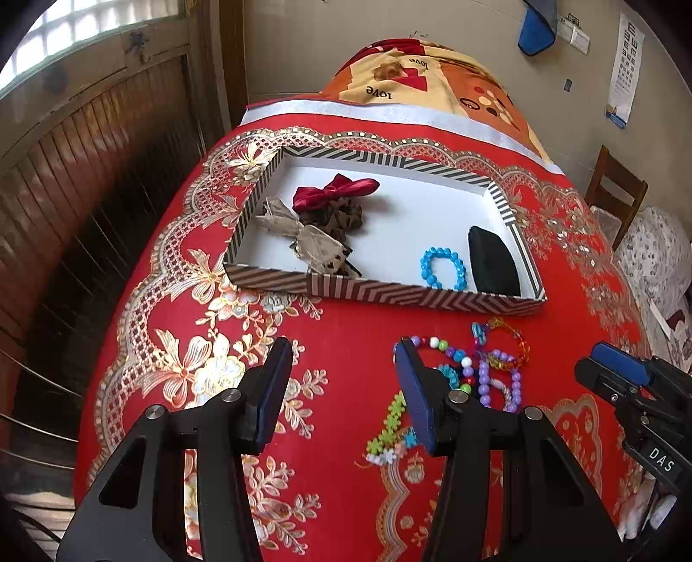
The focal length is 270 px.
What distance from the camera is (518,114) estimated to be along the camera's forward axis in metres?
0.499

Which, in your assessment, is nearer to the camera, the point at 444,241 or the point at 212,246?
the point at 212,246

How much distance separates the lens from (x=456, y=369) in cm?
20.5

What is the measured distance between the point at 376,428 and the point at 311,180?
0.316 metres

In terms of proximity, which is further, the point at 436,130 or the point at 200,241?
the point at 436,130

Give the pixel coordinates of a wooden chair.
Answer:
(614, 190)

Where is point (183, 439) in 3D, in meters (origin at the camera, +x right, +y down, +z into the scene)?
(-0.050, 0.049, 0.062)

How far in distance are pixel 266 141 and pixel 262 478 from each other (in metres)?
0.447

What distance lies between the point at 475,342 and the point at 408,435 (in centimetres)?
10.8

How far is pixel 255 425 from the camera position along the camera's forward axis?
68 millimetres

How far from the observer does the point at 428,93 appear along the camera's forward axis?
1.393 feet

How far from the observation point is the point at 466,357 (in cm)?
20.6

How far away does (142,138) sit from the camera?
1.088 ft

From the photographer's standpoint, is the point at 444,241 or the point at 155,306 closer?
the point at 155,306

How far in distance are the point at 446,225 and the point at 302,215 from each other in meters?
0.181

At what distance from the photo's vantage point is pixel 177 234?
28.6 cm

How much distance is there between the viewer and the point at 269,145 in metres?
0.382

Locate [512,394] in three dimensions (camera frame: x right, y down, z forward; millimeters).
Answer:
(156, 102, 193)

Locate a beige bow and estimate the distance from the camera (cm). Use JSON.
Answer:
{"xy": [299, 234], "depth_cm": 25.4}
